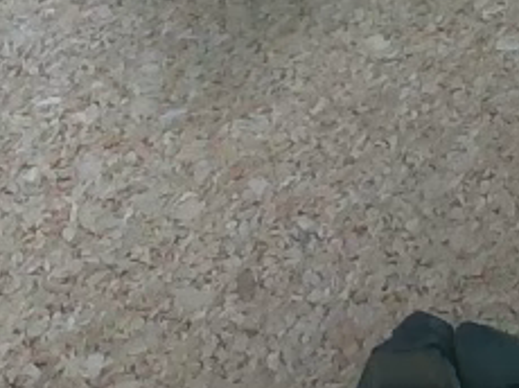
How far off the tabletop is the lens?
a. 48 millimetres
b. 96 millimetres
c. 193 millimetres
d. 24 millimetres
b.
